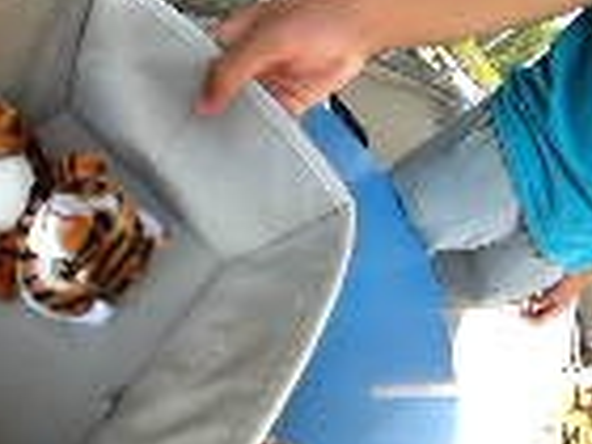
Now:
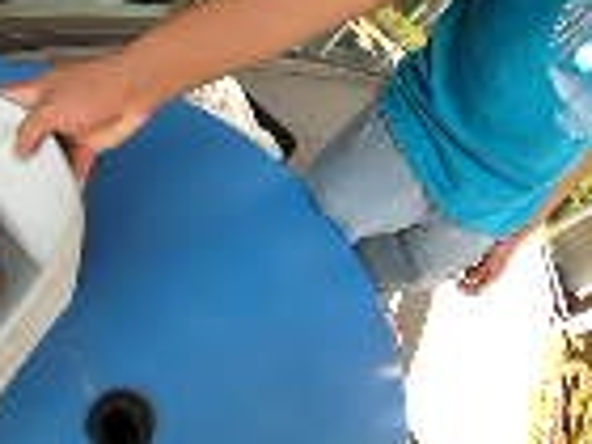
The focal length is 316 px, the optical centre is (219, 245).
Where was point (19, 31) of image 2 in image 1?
out of view
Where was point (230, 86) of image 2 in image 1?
hidden
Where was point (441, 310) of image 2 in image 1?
[466, 339]
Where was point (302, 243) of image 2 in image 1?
[389, 247]
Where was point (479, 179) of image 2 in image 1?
[577, 210]
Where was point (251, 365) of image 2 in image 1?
[336, 374]
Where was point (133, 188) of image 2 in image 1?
hidden
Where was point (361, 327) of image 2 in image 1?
[426, 342]
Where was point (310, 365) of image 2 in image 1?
[387, 380]
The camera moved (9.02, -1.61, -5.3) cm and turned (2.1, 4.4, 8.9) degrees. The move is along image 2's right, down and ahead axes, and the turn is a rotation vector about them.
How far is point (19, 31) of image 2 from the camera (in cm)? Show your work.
Same point in image 1: out of view, so can't triangulate
Depth ≈ 101.4 cm
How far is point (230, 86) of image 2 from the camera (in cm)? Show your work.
Same point in image 1: hidden, so can't triangulate
Depth ≈ 97.7 cm
